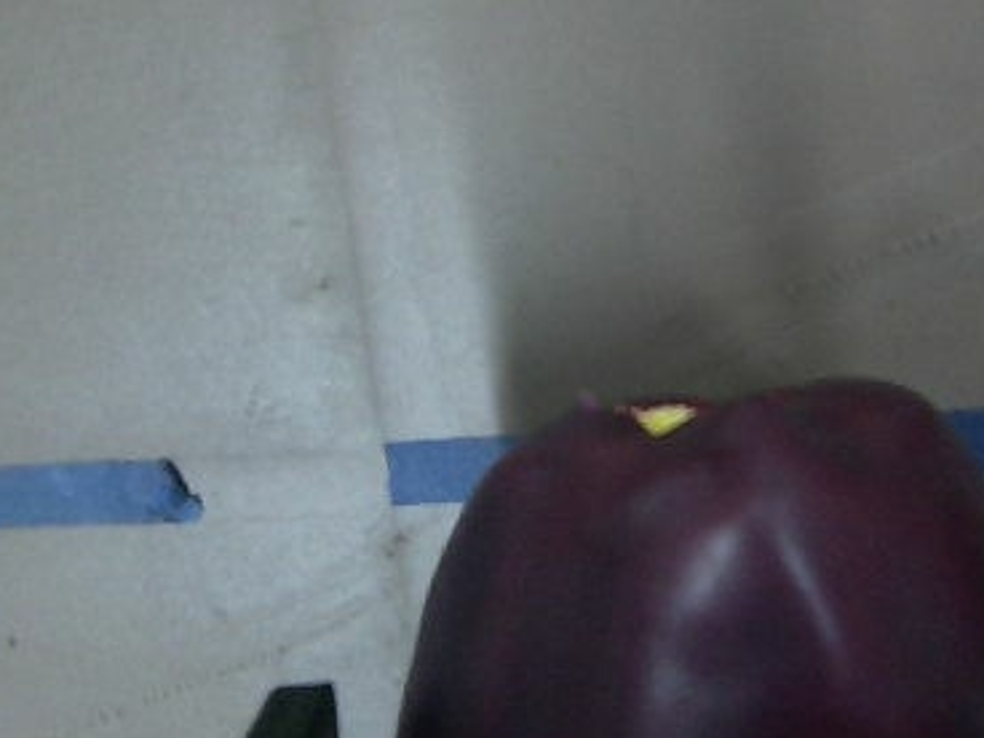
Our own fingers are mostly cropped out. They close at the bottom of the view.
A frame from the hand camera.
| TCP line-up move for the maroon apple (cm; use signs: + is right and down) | [+0, -2] |
